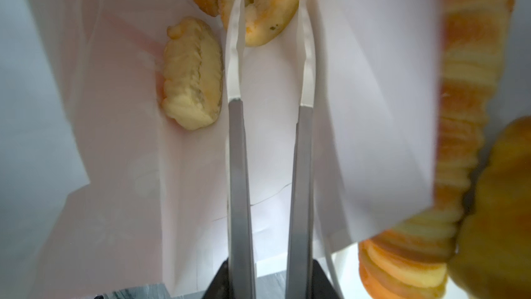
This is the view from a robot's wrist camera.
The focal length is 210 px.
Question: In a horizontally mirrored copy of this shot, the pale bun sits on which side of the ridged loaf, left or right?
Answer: right

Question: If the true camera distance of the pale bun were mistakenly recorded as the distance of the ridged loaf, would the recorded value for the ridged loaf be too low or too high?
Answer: too high

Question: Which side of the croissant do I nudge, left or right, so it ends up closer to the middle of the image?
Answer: right

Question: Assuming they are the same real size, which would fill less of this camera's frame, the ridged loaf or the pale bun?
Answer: the pale bun

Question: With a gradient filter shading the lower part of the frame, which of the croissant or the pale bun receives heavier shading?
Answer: the croissant

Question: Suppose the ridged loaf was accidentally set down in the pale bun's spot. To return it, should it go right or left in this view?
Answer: right

